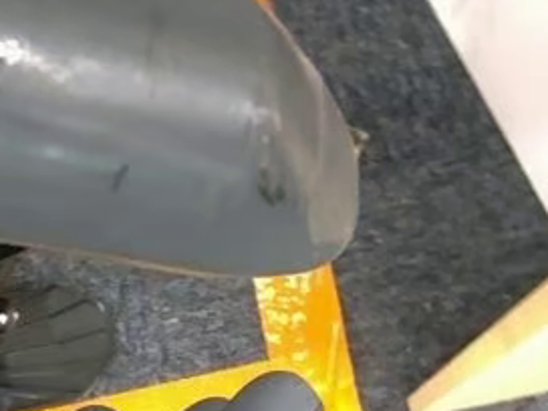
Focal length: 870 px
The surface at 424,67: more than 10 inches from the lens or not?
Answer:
Yes
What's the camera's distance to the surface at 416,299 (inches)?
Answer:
28.3 inches
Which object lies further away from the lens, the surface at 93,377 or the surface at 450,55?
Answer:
The surface at 450,55
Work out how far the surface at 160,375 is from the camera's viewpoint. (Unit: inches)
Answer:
27.4 inches
